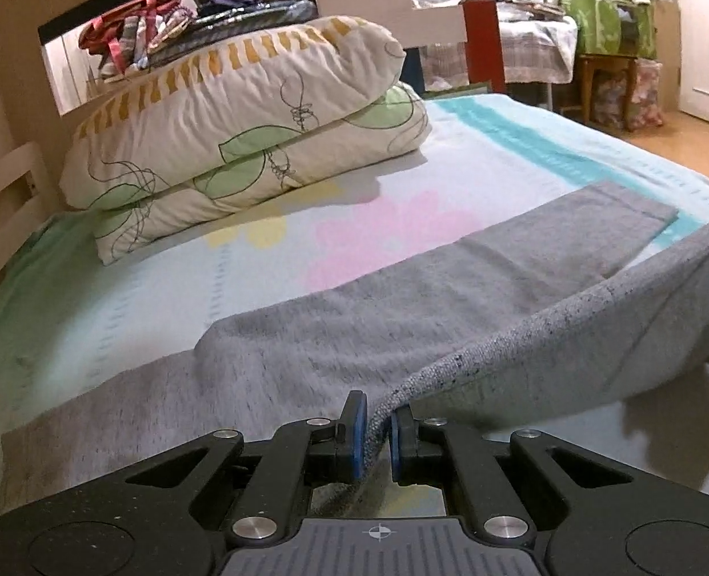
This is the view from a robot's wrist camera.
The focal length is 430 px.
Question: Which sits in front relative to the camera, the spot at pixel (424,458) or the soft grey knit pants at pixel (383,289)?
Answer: The spot at pixel (424,458).

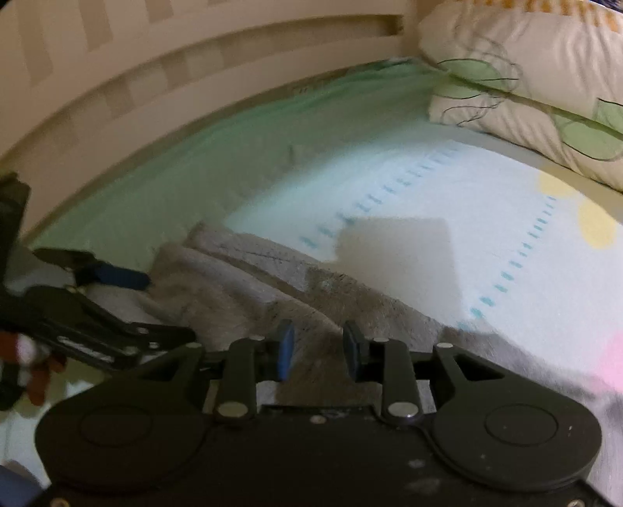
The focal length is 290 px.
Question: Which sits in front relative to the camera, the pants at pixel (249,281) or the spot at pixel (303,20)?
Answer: The pants at pixel (249,281).

